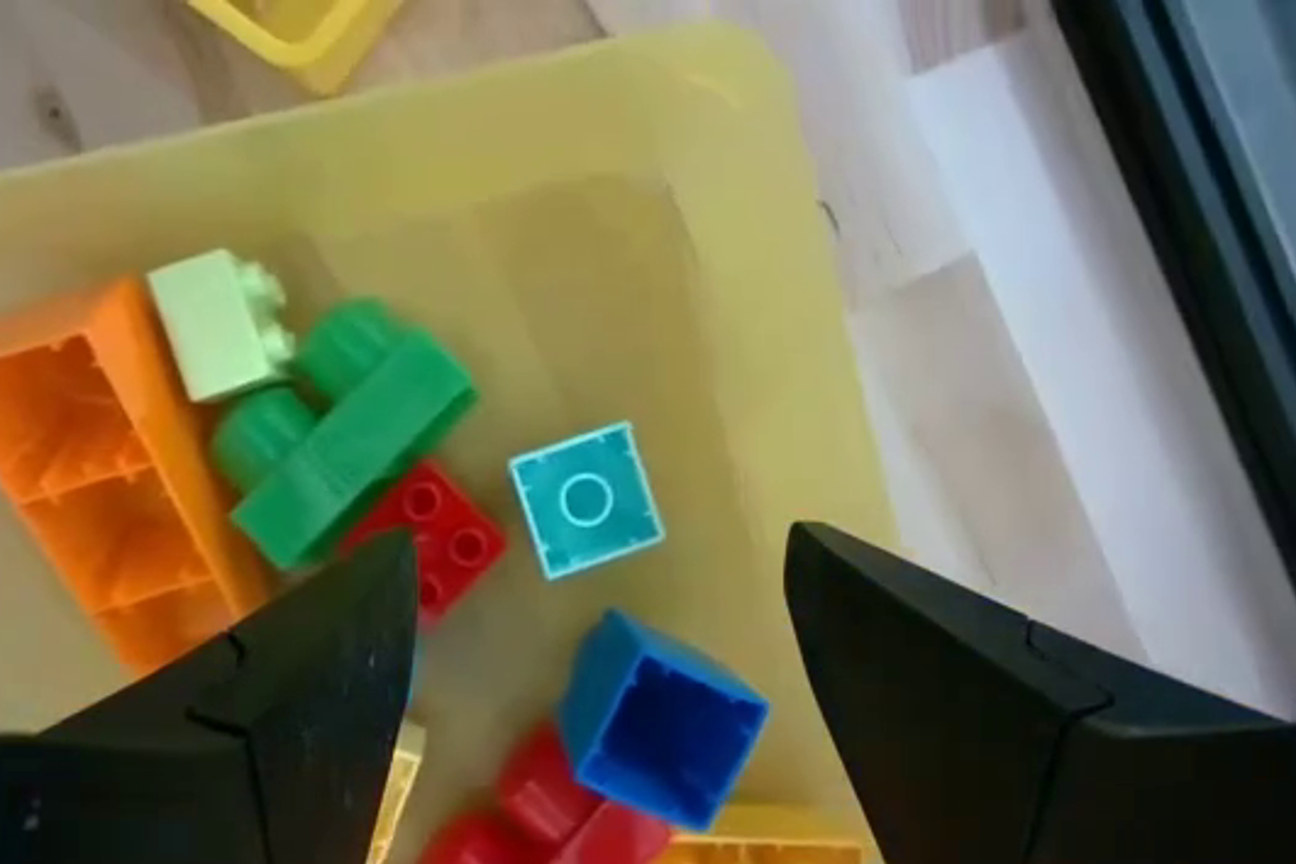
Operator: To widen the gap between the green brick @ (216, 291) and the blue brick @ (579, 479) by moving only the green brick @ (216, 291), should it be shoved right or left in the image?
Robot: left
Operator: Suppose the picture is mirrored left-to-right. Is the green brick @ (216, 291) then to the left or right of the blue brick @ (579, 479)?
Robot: right
